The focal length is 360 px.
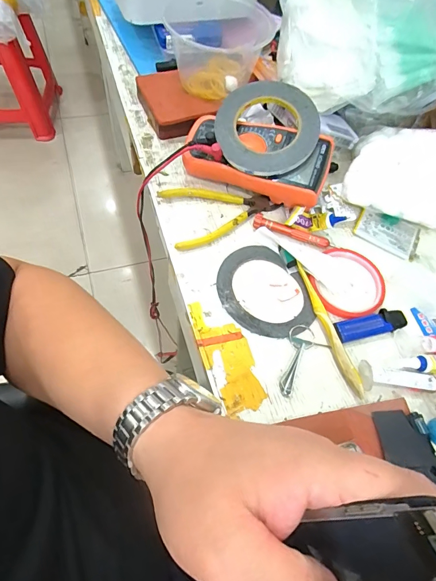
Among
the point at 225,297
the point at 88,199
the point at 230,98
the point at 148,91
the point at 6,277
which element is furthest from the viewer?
the point at 88,199

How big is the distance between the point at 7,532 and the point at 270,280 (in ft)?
1.04

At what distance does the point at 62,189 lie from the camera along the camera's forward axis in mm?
1512

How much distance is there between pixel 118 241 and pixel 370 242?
1.07 m

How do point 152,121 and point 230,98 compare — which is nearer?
point 230,98

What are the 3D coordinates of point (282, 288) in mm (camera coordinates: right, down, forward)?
(75, -2, 417)

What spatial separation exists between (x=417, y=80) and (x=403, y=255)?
22.1 cm

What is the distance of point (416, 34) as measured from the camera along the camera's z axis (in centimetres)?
42.8

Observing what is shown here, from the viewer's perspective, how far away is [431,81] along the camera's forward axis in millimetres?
455

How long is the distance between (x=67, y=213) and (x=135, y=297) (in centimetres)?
50.5

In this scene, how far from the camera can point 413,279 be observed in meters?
0.44

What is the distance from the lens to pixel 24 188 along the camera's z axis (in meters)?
1.52

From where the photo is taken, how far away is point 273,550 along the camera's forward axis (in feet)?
0.47

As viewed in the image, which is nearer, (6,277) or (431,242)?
(6,277)

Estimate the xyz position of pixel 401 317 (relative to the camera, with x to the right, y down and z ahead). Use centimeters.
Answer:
(20.8, 3.1, 40.7)

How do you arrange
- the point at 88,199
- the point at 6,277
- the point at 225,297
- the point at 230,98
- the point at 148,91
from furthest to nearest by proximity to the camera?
the point at 88,199
the point at 148,91
the point at 230,98
the point at 225,297
the point at 6,277

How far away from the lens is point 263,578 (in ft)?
0.45

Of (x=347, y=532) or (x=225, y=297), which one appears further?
(x=225, y=297)

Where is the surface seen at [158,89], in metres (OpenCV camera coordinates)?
(-0.086, -0.291, 0.519)

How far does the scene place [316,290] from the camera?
0.41 m

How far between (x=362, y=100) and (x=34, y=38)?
1.64 m

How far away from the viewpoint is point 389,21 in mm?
421

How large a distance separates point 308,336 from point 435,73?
1.223 feet
